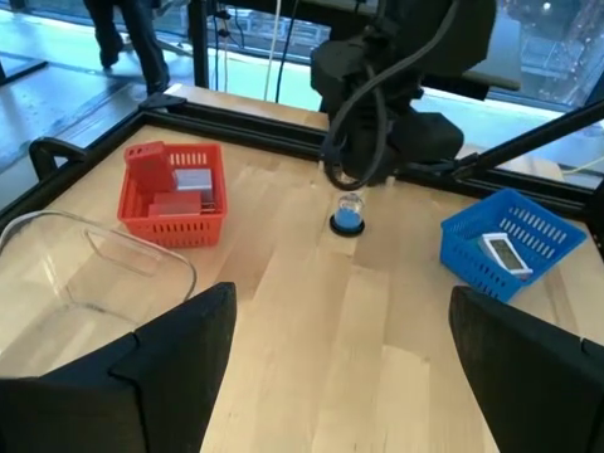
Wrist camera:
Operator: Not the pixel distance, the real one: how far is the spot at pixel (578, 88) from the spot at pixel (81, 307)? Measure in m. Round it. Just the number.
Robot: 3.68
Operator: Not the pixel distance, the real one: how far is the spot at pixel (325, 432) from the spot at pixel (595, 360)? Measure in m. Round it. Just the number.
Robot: 0.31
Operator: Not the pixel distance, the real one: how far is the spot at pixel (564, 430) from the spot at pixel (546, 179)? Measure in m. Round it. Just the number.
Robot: 0.68
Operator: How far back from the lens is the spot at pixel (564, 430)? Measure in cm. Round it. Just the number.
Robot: 6
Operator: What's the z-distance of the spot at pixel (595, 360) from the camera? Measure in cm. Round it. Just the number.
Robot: 6
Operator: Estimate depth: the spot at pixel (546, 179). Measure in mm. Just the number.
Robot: 643
